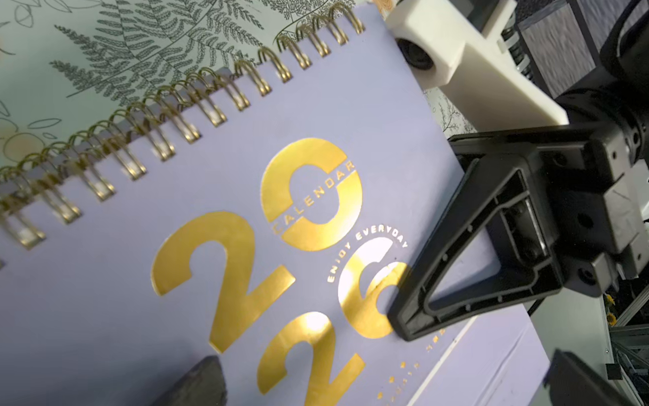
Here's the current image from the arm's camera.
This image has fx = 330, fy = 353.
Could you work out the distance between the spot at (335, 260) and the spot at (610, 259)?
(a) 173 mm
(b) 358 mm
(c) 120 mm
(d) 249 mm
c

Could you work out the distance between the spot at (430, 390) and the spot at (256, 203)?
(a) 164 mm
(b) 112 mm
b

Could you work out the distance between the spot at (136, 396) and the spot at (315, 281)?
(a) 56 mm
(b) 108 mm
a

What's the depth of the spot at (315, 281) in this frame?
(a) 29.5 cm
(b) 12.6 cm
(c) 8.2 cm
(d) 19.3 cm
b

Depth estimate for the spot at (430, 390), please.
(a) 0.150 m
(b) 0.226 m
a

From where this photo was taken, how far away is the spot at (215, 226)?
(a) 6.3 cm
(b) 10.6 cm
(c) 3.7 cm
b

